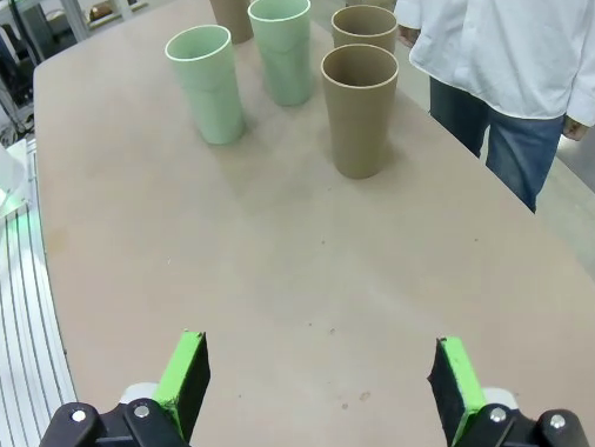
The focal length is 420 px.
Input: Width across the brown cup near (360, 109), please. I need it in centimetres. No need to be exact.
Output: Best guess: 7 centimetres.
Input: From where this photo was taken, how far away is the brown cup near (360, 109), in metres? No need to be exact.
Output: Looks like 0.45 metres.
